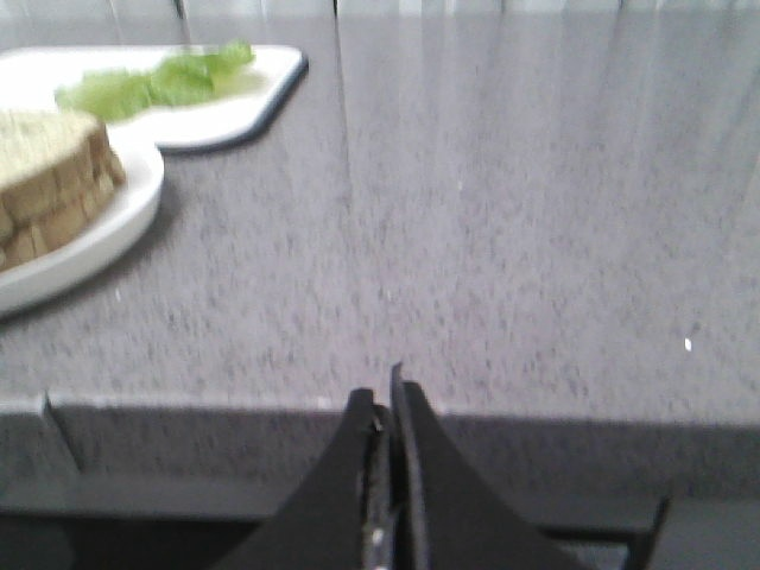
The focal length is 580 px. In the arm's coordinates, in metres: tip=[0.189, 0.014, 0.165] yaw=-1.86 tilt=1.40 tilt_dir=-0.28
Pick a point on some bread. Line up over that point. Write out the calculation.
Bread: pixel (42, 166)
Going straight down, the gripper lands: below the picture
Gap right in the picture ≈ -0.152 m
Gap up in the picture ≈ 0.166 m
Picture right, in the arm's axes = (cos(yaw), sin(yaw)) = (cos(-1.86), sin(-1.86)) = (-0.285, -0.958)
Picture up, in the arm's axes = (-sin(yaw), cos(yaw)) = (0.958, -0.285)
Move = gap right * picture right + gap up * picture up = -0.152 * (-0.285, -0.958) + 0.166 * (0.958, -0.285) = (0.202, 0.098) m
Target = tip + move = (0.189, 0.014) + (0.202, 0.098) = (0.391, 0.112) m
Distance to move = sqrt(0.202^2 + 0.098^2) = 0.225 m
Lined up before the move (within 0.02 m)? 0.225 >= 0.02, so no
